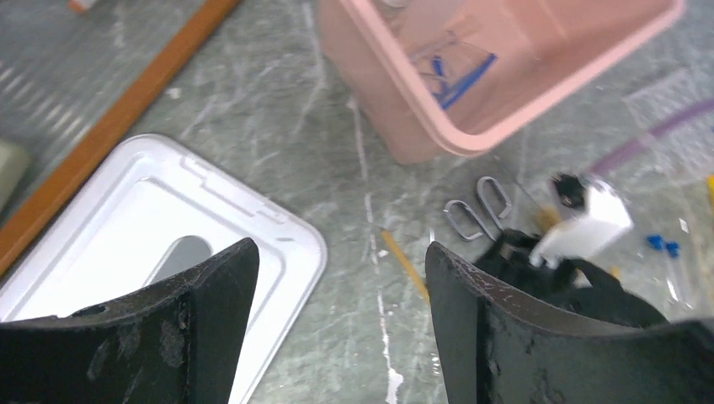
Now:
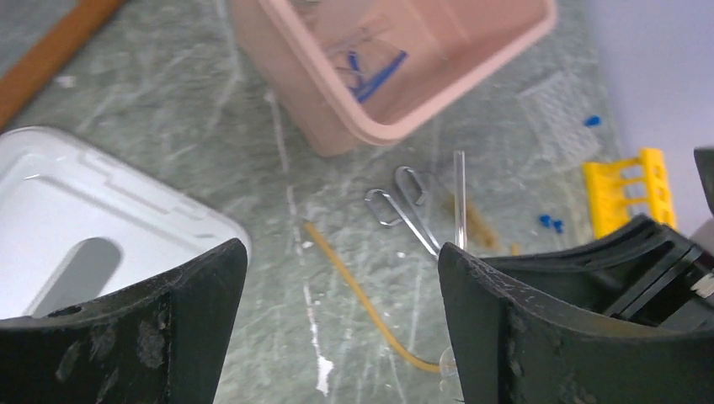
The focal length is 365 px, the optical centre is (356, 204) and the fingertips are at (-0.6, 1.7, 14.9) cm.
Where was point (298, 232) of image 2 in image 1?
[374, 240]
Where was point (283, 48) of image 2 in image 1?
[368, 55]
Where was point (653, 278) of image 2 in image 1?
out of view
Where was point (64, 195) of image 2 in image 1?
[167, 196]
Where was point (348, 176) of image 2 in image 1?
[427, 185]
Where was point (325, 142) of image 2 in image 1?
[405, 150]
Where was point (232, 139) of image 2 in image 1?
[314, 145]
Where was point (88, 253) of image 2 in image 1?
[183, 250]
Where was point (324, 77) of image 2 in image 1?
[407, 83]
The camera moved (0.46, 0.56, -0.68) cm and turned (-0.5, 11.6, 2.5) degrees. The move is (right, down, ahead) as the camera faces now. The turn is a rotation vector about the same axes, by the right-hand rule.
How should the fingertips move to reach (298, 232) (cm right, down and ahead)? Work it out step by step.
Match in image 1: (374, 240)
Lens distortion: small
Without the rotation = (374, 240) rotated by (0.5, -11.6, -2.5) degrees = (301, 238)
Parallax in y = 238 − 232 = 6 px, too small to triangulate
Depth by eye ≈ 37.6 cm
Right of the camera = (x − centre x) × depth / focal length = (298 − 356) × 37.6 / 365 = -6.0 cm
Down from the camera = (y − centre y) × depth / focal length = (232 − 204) × 37.6 / 365 = 2.9 cm
Offset = (right, down, depth) − fingertips = (-6.0, 2.9, 37.6) − (-0.6, 1.7, 14.9) = (-5.4, 1.2, 22.7) cm
Between the fingers? no
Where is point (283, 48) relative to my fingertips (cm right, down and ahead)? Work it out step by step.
Match in image 1: (368, 55)
Lens distortion: small
Without the rotation = (368, 55) rotated by (0.5, -11.6, -2.5) degrees = (287, 50)
Parallax in x = 287 − 283 = 4 px, too small to triangulate
Depth by eye ≈ 30.8 cm
Right of the camera = (x − centre x) × depth / focal length = (283 − 356) × 30.8 / 365 = -6.2 cm
Down from the camera = (y − centre y) × depth / focal length = (48 − 204) × 30.8 / 365 = -13.2 cm
Offset = (right, down, depth) − fingertips = (-6.2, -13.2, 30.8) − (-0.6, 1.7, 14.9) = (-5.6, -14.9, 15.9) cm
Between the fingers? no
